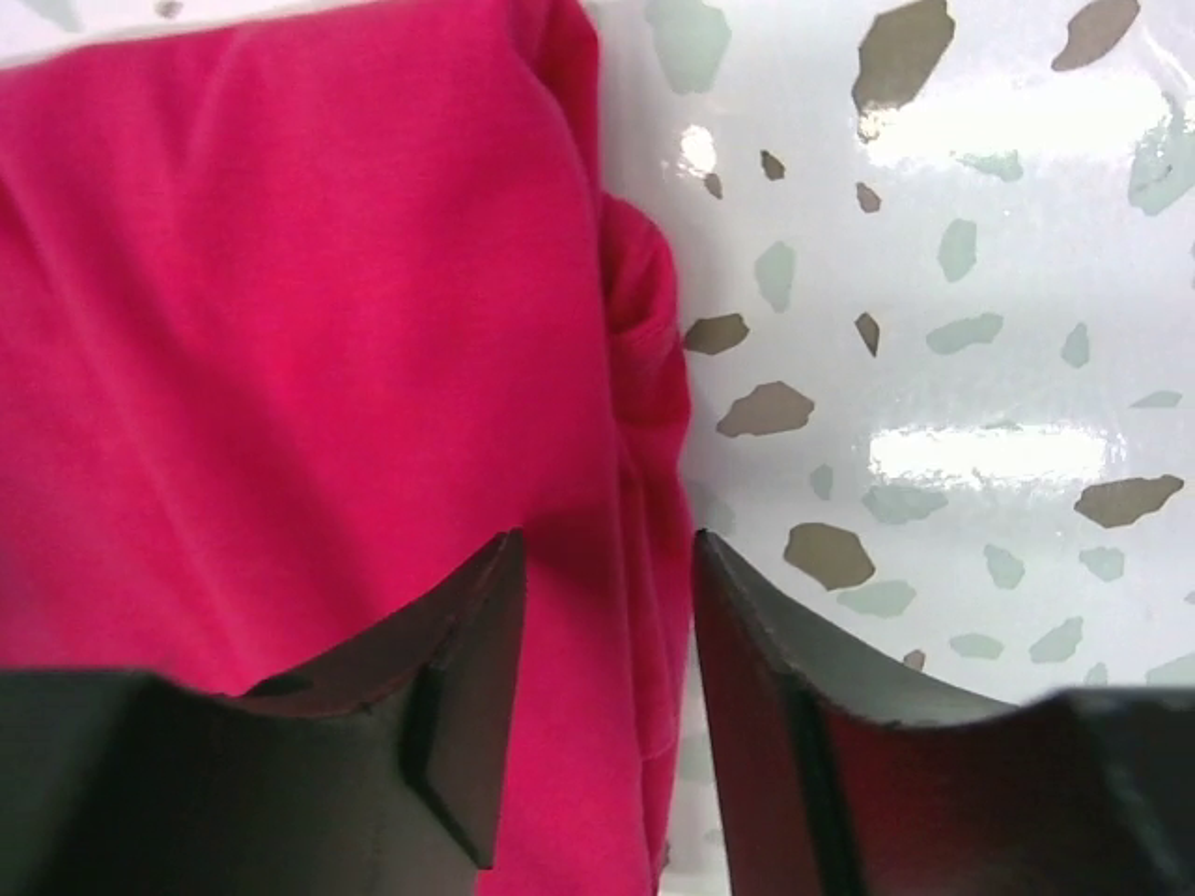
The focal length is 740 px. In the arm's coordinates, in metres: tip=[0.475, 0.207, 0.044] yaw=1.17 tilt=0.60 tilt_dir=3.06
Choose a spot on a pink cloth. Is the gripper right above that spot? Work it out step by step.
Pink cloth: pixel (342, 325)
Where the gripper would land: (605, 547)
Error right in the image ≈ -0.054 m
Error up in the image ≈ 0.043 m
Image right, in the arm's axes = (cos(yaw), sin(yaw)) = (cos(1.17), sin(1.17)) = (0.390, 0.921)
Image up, in the arm's axes = (-sin(yaw), cos(yaw)) = (-0.921, 0.390)
Move = error right × image right + error up × image up = -0.054 × (0.390, 0.921) + 0.043 × (-0.921, 0.390) = (-0.061, -0.033) m
Target = tip + move = (0.475, 0.207) + (-0.061, -0.033) = (0.414, 0.174) m
Distance to move = √((-0.061)² + (-0.033)²) = 0.069 m
Lined up (within 0.02 m)? 0.069 ≥ 0.02, so no
